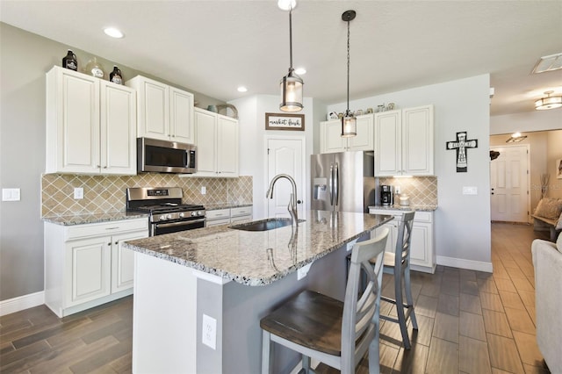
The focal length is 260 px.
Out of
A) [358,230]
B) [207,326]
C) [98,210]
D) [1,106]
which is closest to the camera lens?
[207,326]

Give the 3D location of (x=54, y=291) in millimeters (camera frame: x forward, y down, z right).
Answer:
(2459, 985, -2140)

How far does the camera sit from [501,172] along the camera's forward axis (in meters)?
7.65

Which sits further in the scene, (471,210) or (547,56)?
(471,210)

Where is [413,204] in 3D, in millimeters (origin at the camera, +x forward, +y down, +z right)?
(4094, 284, 2082)

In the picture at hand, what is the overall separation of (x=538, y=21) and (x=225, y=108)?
13.6 ft

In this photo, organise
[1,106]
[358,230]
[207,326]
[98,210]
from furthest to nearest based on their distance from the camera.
[98,210] > [1,106] > [358,230] > [207,326]

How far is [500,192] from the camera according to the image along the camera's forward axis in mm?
7715

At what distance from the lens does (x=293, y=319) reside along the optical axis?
47.2 inches

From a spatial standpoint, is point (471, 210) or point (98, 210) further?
point (471, 210)

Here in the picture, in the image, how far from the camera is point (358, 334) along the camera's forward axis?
3.48ft

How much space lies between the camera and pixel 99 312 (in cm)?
246

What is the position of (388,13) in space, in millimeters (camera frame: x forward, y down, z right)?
(2297, -1533, 951)

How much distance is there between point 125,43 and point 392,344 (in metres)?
3.77

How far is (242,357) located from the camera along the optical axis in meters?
1.19

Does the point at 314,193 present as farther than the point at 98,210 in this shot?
Yes

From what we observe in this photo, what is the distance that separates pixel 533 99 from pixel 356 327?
18.9 feet

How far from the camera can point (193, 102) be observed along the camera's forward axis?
3.78 metres

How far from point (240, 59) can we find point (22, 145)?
7.88 feet

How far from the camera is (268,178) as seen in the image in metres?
4.34

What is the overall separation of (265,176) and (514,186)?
25.0 feet

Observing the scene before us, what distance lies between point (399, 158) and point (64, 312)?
439cm

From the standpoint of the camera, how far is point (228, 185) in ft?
15.5
